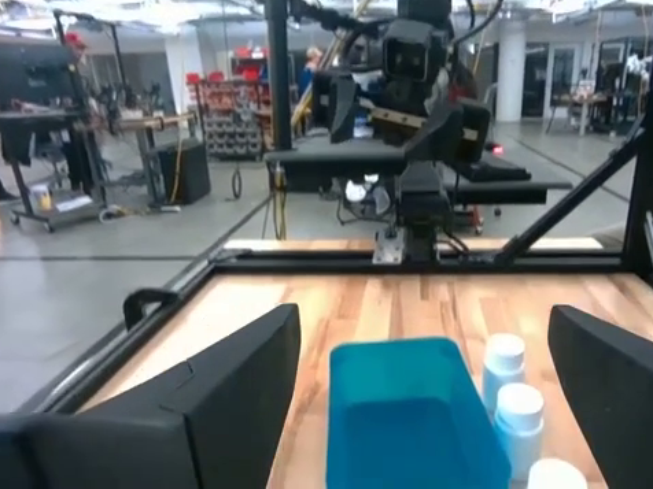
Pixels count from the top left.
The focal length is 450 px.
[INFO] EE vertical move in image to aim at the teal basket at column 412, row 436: down
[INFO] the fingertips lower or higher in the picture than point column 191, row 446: higher
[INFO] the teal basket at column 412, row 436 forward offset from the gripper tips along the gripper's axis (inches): 9.8
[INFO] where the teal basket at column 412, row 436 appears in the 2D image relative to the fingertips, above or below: below
